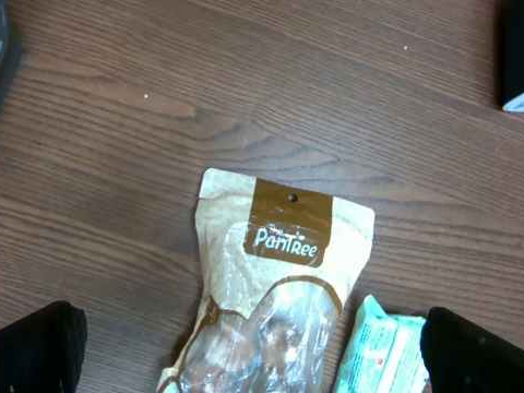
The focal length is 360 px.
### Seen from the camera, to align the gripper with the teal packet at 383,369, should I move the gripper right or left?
right

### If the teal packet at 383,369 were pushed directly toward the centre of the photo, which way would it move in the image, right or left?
left

